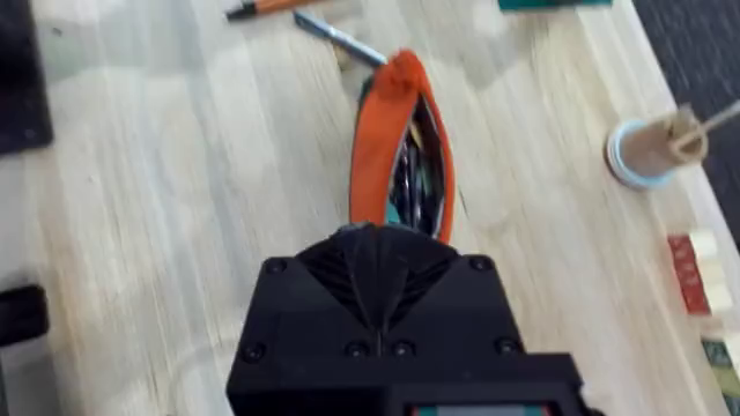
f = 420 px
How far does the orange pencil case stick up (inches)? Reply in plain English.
As it sits, the orange pencil case is 3.8in tall.
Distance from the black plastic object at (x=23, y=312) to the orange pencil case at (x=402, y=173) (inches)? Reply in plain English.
The 3D distance between the orange pencil case at (x=402, y=173) and the black plastic object at (x=23, y=312) comes to 13.9in.
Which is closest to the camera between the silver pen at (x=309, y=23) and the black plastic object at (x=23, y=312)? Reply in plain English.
Looking at the silver pen at (x=309, y=23) and the black plastic object at (x=23, y=312), the camera sits closer to the black plastic object.
